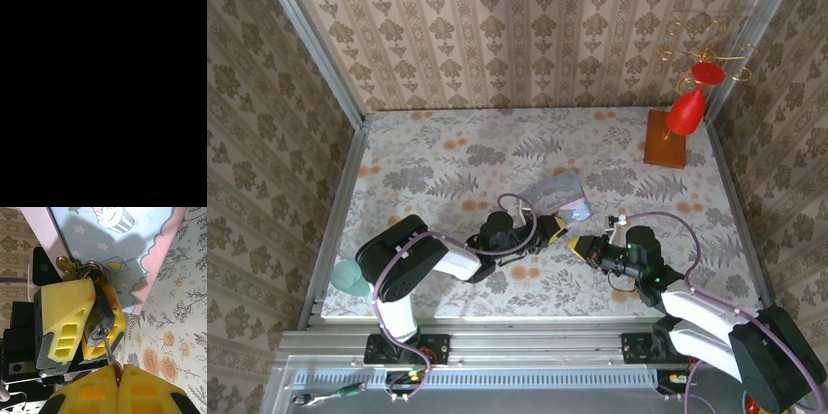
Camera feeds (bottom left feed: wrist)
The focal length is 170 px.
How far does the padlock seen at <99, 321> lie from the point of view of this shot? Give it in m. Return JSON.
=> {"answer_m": 0.097}
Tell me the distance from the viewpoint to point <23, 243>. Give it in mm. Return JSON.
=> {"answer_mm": 749}
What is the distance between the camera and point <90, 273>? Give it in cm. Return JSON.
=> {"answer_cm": 11.2}
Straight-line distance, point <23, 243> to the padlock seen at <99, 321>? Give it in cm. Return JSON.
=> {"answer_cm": 79.4}
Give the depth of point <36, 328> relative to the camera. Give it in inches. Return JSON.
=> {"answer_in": 4.8}
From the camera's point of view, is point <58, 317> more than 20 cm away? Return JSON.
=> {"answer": false}
